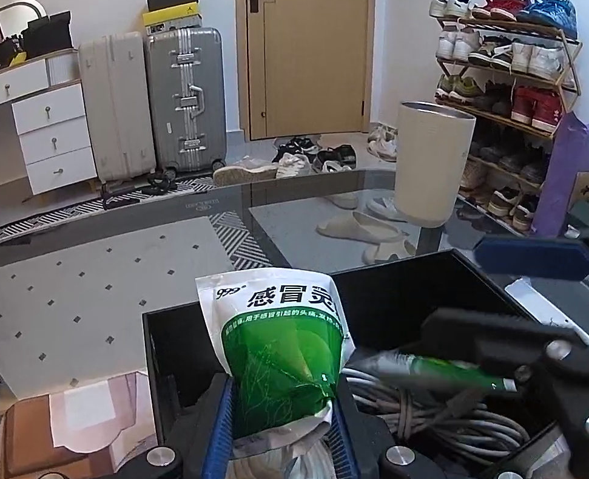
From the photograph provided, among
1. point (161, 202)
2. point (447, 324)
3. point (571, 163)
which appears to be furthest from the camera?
point (571, 163)

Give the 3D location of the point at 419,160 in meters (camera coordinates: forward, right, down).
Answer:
(0.370, 0.130, -0.085)

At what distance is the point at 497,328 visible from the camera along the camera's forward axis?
103 millimetres

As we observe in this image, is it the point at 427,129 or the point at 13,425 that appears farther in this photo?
the point at 427,129

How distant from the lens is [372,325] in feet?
0.674

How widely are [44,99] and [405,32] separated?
6.937 ft

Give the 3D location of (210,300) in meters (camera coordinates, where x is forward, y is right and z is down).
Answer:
(0.132, -0.030, 0.022)

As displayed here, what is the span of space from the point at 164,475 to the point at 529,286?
0.352 metres

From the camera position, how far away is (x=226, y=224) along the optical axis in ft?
1.315

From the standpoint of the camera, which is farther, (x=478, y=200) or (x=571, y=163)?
(x=478, y=200)

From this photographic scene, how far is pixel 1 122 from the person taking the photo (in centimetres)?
155.4

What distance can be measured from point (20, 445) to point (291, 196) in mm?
398

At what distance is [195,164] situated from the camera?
177.1 centimetres

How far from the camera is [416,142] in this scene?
364 millimetres

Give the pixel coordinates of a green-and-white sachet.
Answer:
(285, 345)

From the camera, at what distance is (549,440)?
0.112 meters

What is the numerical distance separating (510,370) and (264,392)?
0.249 ft

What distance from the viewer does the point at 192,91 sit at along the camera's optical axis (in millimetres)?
1596
